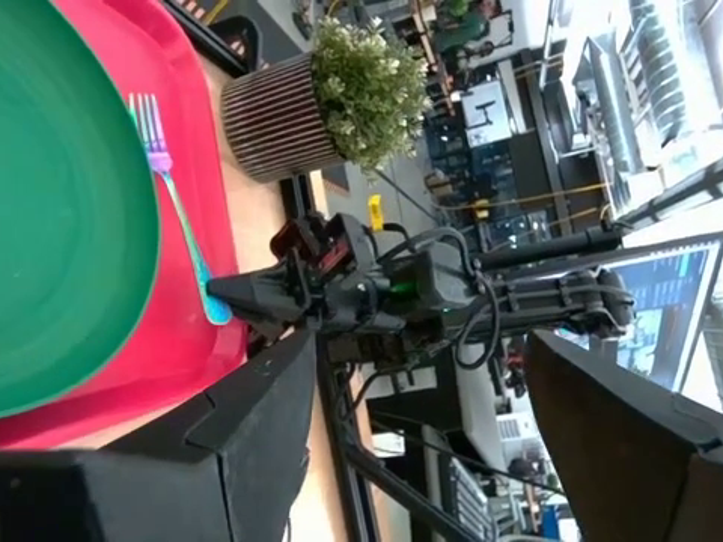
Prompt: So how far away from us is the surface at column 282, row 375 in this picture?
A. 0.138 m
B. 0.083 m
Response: B

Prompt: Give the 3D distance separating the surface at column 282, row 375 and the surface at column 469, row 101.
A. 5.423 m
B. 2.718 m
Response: A

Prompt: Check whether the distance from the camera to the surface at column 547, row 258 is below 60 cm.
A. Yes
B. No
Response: B

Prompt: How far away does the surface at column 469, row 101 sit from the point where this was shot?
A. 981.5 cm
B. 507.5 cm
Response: B

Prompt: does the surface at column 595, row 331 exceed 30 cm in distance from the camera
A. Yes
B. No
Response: A

